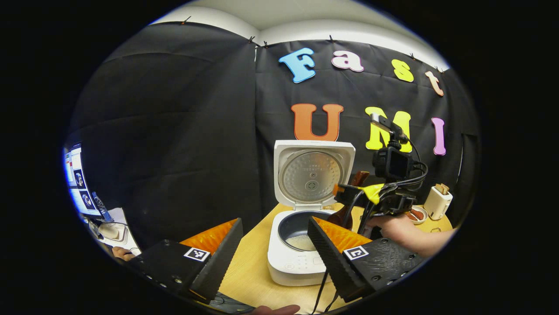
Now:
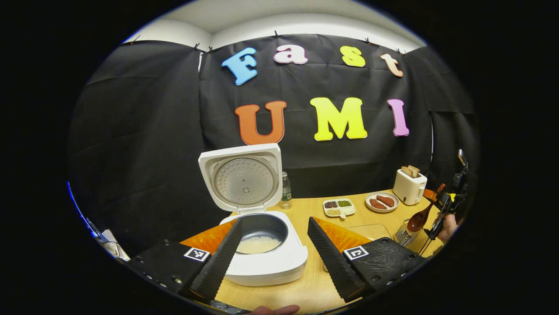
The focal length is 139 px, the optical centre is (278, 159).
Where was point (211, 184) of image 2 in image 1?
[278, 175]
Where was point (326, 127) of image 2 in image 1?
[377, 137]
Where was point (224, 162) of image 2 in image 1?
[300, 153]
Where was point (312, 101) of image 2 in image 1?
[366, 109]
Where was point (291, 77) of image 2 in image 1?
[349, 83]
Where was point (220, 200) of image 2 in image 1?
[281, 192]
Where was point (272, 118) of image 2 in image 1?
[328, 120]
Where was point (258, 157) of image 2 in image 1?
[334, 154]
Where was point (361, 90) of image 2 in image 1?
[410, 105]
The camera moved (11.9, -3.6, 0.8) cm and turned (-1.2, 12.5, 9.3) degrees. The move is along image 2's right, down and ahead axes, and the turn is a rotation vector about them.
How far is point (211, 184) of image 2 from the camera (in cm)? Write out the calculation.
In image 1: (278, 175)
Lens distortion: too large to triangulate
Depth ≈ 36.9 cm
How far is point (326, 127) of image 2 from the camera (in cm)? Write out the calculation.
In image 1: (377, 137)
Lens distortion: too large to triangulate
Depth ≈ 76.3 cm
